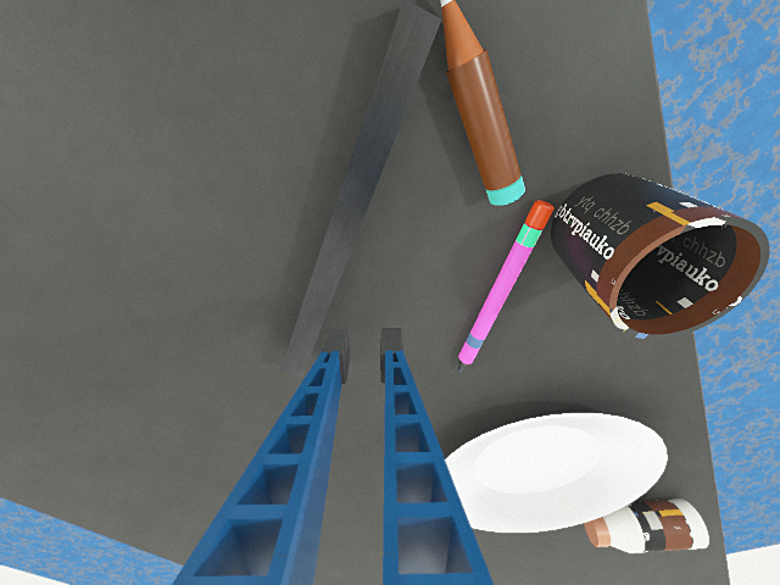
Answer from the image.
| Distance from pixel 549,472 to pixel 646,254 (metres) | 0.288 |
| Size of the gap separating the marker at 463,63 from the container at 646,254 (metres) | 0.028 |
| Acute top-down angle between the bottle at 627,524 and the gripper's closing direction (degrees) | 7 |
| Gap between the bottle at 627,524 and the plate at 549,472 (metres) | 0.014 |
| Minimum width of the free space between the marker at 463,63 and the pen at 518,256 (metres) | 0.013 |
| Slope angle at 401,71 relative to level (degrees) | 0 |
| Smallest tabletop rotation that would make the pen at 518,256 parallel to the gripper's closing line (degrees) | 76 |
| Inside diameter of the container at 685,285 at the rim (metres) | 0.053 |
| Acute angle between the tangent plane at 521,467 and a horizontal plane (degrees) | 0 |
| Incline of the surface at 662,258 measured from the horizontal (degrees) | 88 |
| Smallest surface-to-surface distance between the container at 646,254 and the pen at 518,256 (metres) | 0.006 |
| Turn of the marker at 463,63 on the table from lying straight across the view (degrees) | 63 |
